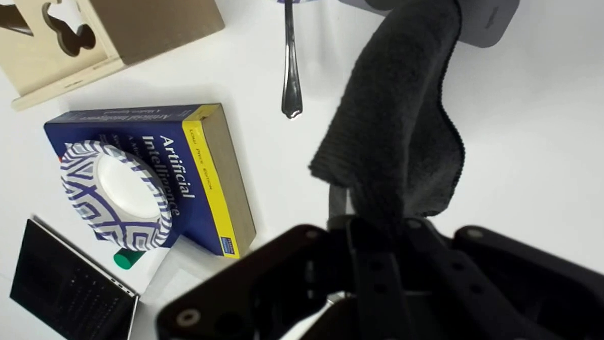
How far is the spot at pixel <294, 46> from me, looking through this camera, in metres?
0.320
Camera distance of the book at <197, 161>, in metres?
0.404
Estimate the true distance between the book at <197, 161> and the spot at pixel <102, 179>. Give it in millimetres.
156
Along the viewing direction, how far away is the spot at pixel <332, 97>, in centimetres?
36.6
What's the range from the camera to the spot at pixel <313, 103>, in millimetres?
375
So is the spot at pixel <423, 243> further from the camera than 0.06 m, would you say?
Yes
